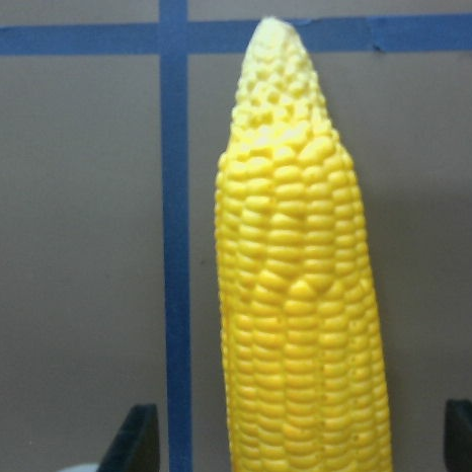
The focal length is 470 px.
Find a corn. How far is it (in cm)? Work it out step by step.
Location: (304, 367)
Edge pixels: (217, 261), (367, 249)
Size in the image = √((367 − 217)² + (261 − 249)²) = 150 px
Physical size ≈ 4.1 cm
Distance from the camera = focal length × physical size / size in the image = 470 × 4.1 / 150 = 12.8 cm
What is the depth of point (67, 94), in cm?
16.5
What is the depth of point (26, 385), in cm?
19.5
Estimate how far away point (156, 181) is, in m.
0.165
